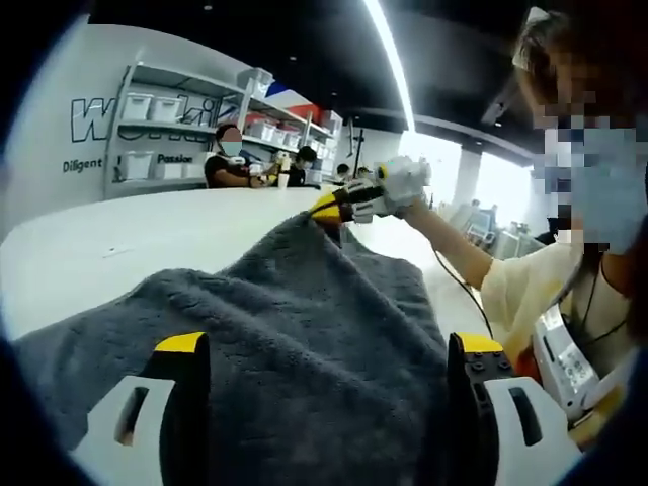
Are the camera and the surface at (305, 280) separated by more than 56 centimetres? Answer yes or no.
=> no
